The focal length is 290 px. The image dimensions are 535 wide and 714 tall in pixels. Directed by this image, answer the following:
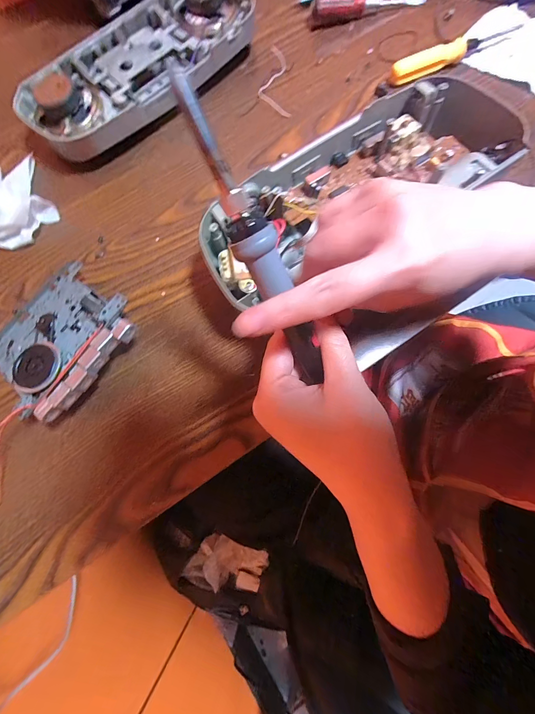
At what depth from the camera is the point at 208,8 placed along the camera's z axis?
0.313 metres

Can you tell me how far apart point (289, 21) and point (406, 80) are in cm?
17.8

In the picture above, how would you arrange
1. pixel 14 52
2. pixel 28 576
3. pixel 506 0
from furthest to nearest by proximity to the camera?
pixel 14 52, pixel 506 0, pixel 28 576

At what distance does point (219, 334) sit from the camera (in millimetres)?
269

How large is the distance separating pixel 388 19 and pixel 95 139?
38.6cm

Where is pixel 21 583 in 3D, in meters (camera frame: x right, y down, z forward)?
(-0.182, 0.167, 0.226)

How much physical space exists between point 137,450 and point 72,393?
68mm

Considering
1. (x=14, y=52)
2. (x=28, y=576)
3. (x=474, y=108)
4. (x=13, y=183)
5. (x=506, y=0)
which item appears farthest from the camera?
(x=14, y=52)

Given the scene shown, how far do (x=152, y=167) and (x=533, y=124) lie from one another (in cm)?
41.0

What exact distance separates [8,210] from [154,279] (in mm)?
171

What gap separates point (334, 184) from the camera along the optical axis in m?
0.271

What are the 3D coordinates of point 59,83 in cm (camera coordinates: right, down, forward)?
(-21.1, -28.0, 28.9)

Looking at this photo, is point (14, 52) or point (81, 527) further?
point (14, 52)

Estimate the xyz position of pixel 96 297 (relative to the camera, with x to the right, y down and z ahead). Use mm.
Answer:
(-150, -53, 256)

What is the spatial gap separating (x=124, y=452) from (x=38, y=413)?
0.227ft

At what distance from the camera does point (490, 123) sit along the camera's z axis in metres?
0.256

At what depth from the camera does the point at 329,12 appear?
1.144 ft

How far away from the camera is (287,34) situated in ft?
1.149

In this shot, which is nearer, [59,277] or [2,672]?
[59,277]

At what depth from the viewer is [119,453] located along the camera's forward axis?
9.76 inches

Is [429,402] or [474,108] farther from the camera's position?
[429,402]

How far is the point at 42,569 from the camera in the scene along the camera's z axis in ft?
0.746

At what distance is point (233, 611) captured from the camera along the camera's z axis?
27.64 inches
